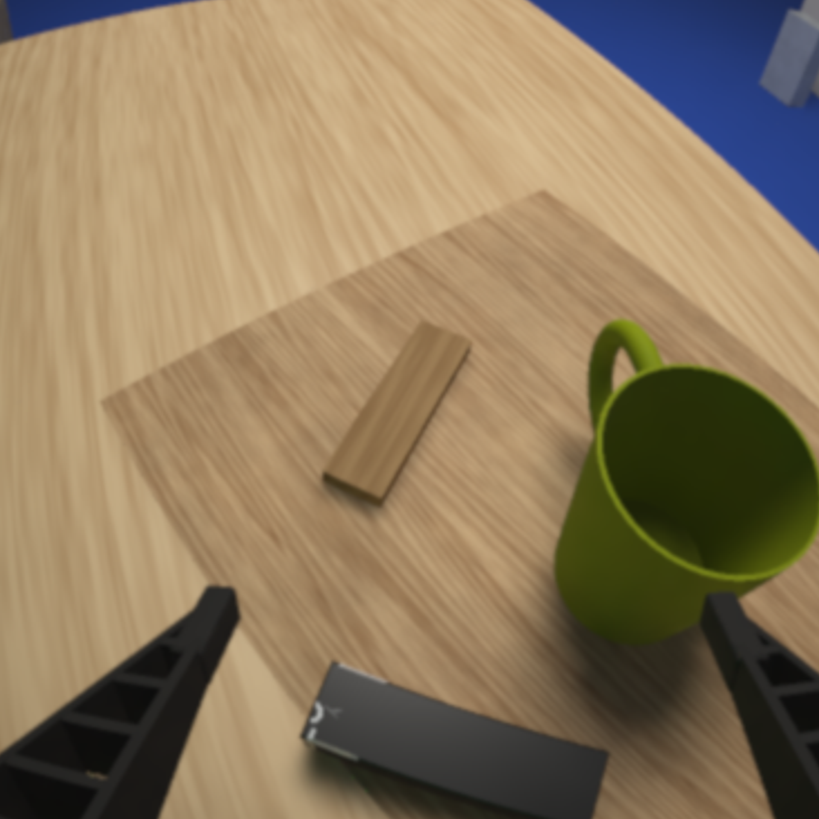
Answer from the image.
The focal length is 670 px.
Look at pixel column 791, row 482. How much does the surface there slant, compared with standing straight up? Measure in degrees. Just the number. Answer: 4
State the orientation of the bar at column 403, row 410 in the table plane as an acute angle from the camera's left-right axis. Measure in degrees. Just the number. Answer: 64
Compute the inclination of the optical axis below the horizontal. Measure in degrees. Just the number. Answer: 53
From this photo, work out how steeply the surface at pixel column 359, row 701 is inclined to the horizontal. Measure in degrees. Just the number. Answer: 0
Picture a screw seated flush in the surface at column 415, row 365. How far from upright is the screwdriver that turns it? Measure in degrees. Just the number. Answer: 0
